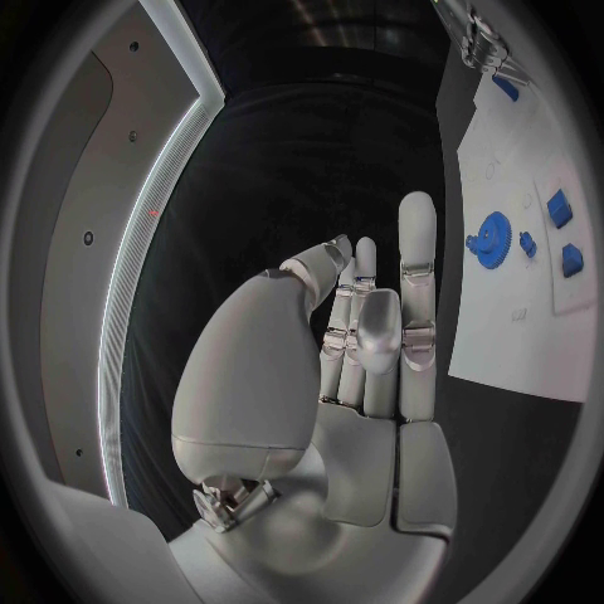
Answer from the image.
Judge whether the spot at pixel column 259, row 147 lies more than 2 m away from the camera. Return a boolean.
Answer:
false
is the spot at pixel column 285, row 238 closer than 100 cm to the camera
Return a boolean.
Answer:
true
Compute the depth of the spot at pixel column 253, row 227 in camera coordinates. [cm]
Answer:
68.3 cm or so.
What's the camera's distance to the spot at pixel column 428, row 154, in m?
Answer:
About 0.503 m from the camera.
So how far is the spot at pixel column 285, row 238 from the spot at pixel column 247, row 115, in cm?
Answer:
Estimated: 95.3 cm.
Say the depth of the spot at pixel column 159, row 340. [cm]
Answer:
The camera is 78.7 cm from the spot at pixel column 159, row 340.
